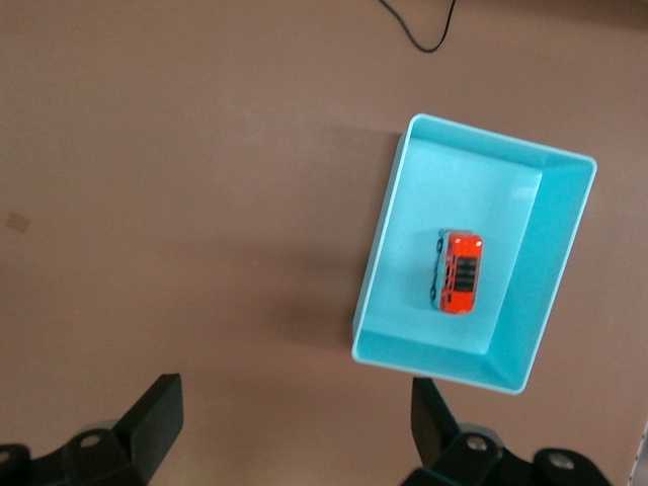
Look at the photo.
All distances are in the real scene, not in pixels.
Now find how far point <430, 450> is from point <508, 343>.
Answer: Roughly 50.7 centimeters.
What depth does the camera see point <508, 343> at?
Answer: Roughly 56.4 centimeters.
Give me the range from the camera to point <541, 76>.
Answer: Roughly 56.3 centimeters.
does point <22, 269> sit closer to the lens than point <139, 440> does
Answer yes or no.
Answer: No.
In terms of depth, which comes first from the camera: point <430, 450> or point <430, 262>?
Answer: Point <430, 450>.
distance from camera to point <584, 394>?
Answer: Roughly 63.3 centimeters.
